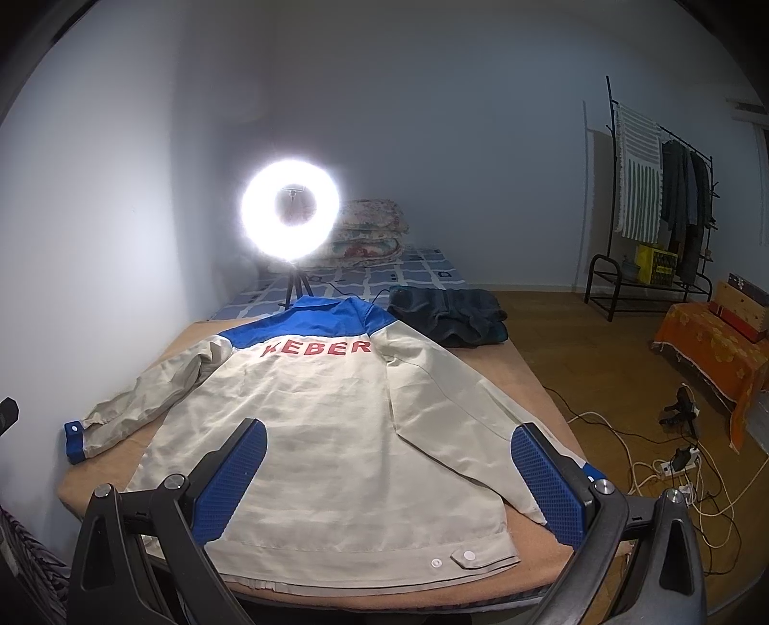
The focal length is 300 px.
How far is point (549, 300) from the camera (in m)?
1.841
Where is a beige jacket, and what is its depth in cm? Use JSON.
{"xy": [327, 432], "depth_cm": 41.5}
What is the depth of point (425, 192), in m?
1.693
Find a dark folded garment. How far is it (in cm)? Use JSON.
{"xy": [449, 315], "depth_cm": 65.5}
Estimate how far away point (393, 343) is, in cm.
58.7
